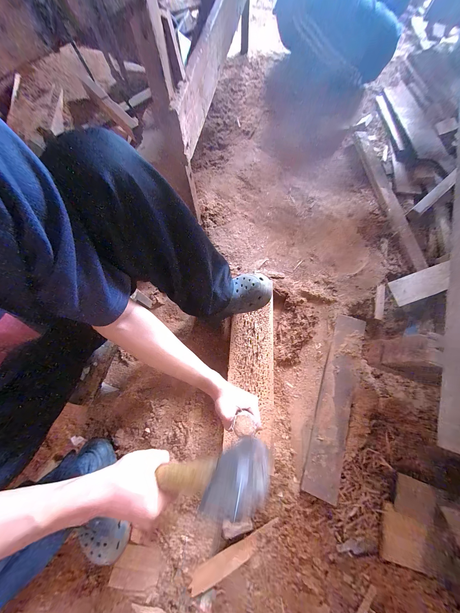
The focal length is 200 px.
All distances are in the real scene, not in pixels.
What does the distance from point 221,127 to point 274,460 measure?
1.239 metres

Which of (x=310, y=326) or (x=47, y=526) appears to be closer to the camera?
(x=47, y=526)

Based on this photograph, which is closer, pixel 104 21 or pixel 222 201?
pixel 104 21

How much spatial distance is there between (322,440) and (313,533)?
0.212 meters

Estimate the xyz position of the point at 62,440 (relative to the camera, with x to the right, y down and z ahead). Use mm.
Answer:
(-476, 381, 574)

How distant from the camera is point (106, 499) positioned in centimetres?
23.3

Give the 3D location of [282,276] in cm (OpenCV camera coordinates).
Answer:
(18.2, -10.4, 69.2)

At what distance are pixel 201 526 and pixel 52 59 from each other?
4.115 feet

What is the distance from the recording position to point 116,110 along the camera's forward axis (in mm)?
539

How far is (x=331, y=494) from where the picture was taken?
1.622ft

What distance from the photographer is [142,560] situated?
484 mm

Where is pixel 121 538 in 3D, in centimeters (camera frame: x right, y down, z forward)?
(-25.3, 54.0, 46.8)

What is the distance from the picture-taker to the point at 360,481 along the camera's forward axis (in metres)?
0.509

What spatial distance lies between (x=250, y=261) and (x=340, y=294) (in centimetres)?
31.9

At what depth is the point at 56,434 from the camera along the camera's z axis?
22.87 inches

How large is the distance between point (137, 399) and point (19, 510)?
1.199 ft

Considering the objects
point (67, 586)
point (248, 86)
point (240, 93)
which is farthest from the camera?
point (248, 86)

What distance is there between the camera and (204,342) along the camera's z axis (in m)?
0.652

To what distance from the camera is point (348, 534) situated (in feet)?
1.623

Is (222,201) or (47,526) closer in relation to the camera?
(47,526)

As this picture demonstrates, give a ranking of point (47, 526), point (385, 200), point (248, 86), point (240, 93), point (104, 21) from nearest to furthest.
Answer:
point (47, 526) → point (104, 21) → point (385, 200) → point (240, 93) → point (248, 86)

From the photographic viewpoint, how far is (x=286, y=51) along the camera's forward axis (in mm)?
1012

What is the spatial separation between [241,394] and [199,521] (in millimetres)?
400
